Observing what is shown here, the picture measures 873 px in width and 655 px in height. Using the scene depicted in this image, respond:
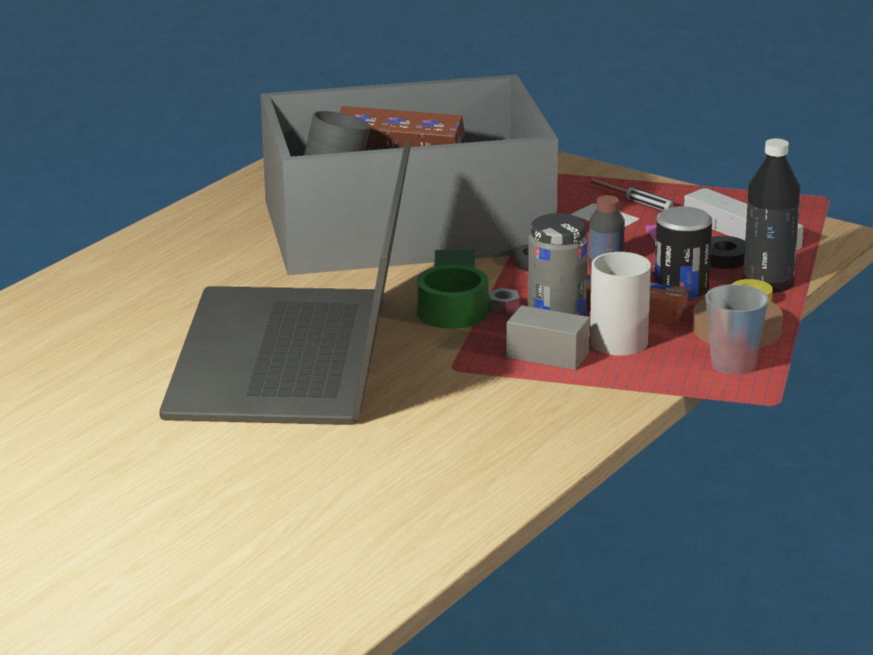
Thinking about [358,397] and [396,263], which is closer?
[358,397]

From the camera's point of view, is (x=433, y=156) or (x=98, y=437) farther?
(x=433, y=156)

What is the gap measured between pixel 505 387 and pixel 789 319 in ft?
1.385

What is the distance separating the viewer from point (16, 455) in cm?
267.8

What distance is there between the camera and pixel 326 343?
290.3cm

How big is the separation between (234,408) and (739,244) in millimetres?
806

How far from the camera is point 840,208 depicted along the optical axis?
5.356m

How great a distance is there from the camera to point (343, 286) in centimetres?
308.2

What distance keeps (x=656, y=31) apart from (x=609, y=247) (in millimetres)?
3509

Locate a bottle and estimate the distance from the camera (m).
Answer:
[606, 228], 3.084 m

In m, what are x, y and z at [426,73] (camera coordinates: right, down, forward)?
(-0.027, -0.696, 6.206)

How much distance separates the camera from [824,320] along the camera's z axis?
4827mm

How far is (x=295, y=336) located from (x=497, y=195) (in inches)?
15.20

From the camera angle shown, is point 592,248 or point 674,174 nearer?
point 592,248

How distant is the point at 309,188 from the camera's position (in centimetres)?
306.6

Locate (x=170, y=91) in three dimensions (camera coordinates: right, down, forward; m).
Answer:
(-0.717, -0.636, 6.100)

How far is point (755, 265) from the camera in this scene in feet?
9.982

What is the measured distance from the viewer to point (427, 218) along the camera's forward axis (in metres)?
3.118

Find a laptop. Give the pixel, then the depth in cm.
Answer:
(280, 350), 288.7 cm
